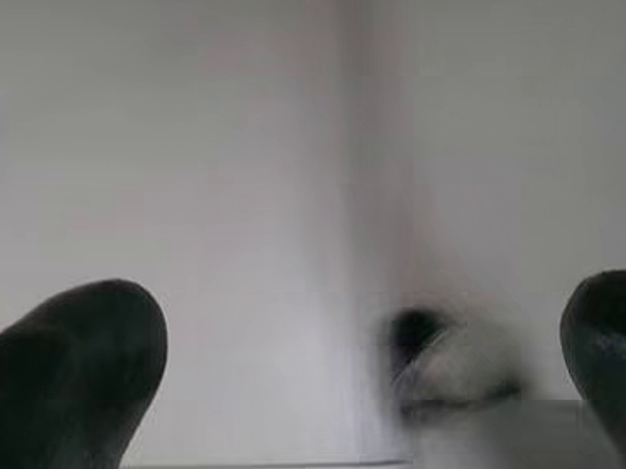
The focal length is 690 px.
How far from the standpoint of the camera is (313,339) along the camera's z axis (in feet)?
2.002

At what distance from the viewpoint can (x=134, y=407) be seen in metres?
0.089

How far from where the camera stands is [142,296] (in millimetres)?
100

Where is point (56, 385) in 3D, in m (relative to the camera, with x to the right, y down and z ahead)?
(-0.027, 0.016, 0.070)

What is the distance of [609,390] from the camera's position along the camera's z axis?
0.089 meters

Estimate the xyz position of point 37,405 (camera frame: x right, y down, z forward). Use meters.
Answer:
(-0.028, 0.017, 0.068)

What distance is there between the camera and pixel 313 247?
0.618 meters

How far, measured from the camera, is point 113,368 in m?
0.082

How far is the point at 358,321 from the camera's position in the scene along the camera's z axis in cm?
60.5

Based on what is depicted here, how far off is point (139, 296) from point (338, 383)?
1.714ft

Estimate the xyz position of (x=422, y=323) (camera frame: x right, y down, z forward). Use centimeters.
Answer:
(9.5, 7.8, 59.1)

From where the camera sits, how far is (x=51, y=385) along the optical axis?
0.230 ft

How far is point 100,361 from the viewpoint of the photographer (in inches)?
3.11
